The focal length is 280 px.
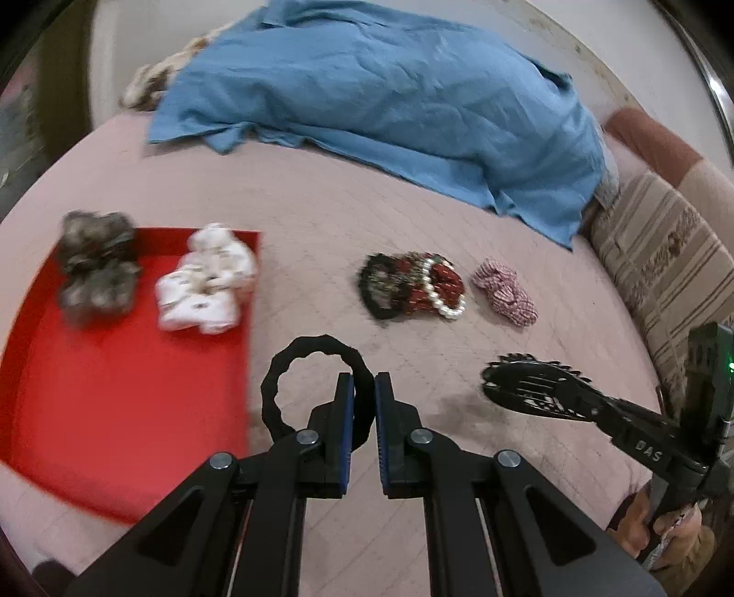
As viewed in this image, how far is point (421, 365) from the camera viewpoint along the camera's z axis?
240mm

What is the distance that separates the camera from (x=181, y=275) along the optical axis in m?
0.18

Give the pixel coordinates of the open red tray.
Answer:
(124, 413)

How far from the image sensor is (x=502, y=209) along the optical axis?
1.607 feet

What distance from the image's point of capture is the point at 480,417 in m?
0.22

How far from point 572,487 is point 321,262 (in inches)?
14.32

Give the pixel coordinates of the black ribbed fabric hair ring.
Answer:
(317, 386)

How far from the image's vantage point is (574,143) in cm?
42.6

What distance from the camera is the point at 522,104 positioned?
0.38 meters

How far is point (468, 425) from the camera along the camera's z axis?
0.700ft

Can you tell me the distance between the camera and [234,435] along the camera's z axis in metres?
0.16

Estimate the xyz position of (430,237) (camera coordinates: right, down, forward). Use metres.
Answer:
(0.089, -0.094, 0.364)

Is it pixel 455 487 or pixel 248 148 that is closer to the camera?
pixel 455 487

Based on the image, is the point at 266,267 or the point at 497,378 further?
the point at 266,267

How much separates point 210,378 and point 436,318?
21.4cm

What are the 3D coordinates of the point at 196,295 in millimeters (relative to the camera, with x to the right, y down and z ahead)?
(-122, -9, 177)

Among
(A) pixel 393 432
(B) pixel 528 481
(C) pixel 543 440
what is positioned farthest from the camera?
(C) pixel 543 440

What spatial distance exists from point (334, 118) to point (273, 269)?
0.34 meters

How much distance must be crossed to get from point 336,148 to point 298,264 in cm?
29.9
